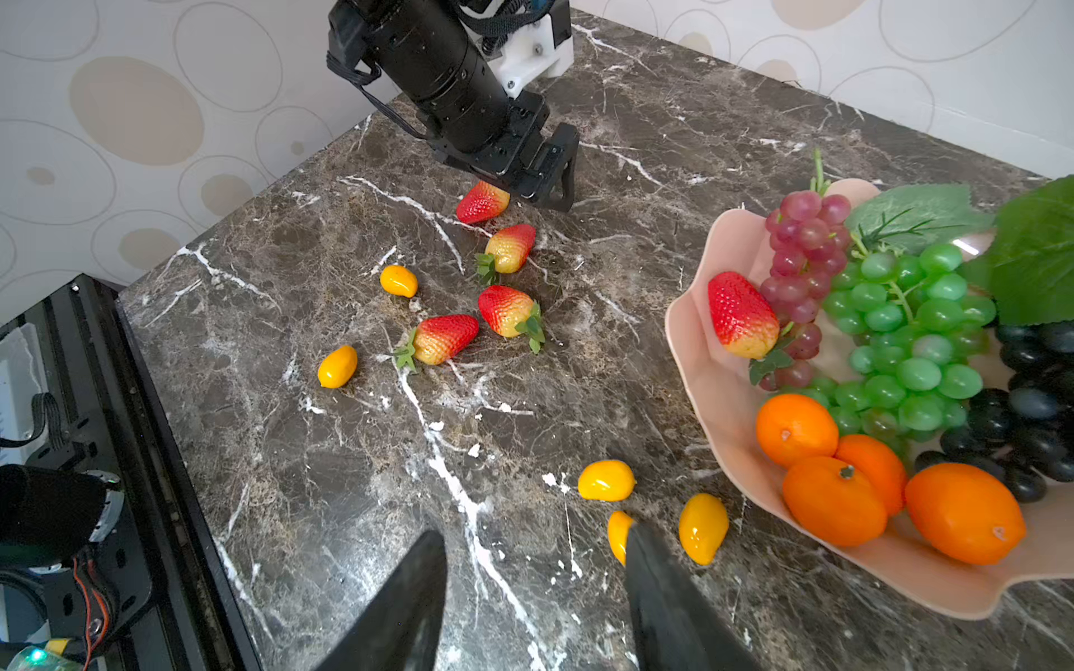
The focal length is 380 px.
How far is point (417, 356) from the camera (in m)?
0.32
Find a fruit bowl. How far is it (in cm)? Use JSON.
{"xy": [948, 585], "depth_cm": 17.6}
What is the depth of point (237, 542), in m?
0.29
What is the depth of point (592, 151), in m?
0.43
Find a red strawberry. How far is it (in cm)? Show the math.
Location: (744, 317)
Edge pixels: (716, 334), (763, 298)
Apparent size = sqrt((763 - 716)^2 + (334 - 298)^2) = 59 px
True size ≈ 3.8 cm
Depth = focal length * true size / apparent size = 380 * 3.8 / 59 = 24.5 cm
